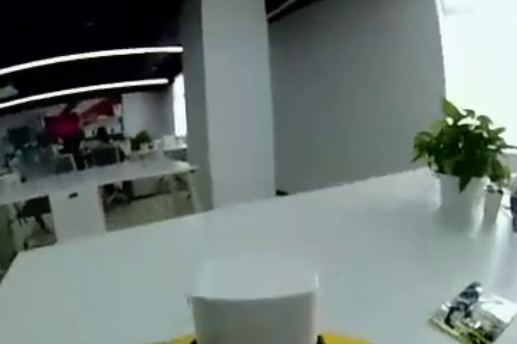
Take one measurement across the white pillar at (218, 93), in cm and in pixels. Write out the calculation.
Real size ≈ 97.2 cm
Edges: (184, 96), (271, 91)
Apparent size = √((271 − 184)² + (96 − 91)²) = 87 px
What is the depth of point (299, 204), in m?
1.08
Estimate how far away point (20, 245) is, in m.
2.54
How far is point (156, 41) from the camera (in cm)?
395.3
